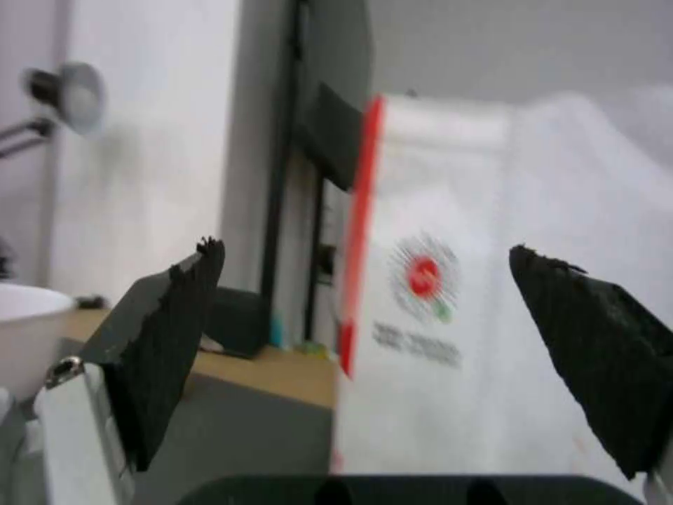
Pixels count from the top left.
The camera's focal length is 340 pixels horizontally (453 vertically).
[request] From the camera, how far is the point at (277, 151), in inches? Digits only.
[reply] 37.9
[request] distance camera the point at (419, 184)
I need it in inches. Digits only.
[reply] 9.0
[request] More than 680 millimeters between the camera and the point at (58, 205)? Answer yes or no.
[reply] yes
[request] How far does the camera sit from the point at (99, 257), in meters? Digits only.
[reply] 0.965
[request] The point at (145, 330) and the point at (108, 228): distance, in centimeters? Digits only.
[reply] 107.4
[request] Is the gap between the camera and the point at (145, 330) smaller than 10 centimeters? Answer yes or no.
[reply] yes
